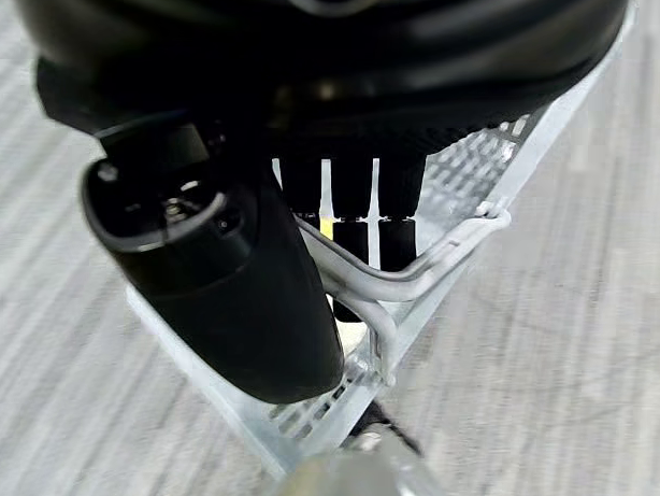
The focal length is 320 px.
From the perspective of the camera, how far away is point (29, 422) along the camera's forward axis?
21.73 inches

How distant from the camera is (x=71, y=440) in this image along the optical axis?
1.786 ft

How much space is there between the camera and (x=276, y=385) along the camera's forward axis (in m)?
0.077

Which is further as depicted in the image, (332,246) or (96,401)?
(96,401)

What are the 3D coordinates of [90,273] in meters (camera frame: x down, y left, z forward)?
(0.052, 0.480, 0.652)

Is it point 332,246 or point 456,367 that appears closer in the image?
point 332,246

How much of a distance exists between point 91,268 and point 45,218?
16.4 centimetres

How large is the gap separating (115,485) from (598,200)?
43.94 inches

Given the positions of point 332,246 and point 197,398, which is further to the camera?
point 197,398

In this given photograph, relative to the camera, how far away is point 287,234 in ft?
0.209

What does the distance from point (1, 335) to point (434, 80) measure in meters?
0.864

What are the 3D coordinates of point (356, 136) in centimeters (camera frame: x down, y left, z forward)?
(-2.1, -0.5, 6.1)

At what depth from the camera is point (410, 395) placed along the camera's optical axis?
58.5 cm

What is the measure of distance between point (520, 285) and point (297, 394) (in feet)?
2.338

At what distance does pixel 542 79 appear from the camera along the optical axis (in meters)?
0.054

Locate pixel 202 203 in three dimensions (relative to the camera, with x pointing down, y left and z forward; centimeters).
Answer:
(-0.7, 2.0, 5.2)

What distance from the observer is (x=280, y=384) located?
0.077 m

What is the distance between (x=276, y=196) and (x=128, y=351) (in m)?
0.681

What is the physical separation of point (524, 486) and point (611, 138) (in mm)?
821

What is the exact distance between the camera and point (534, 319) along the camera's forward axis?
0.648 m

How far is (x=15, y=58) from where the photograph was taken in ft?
2.746
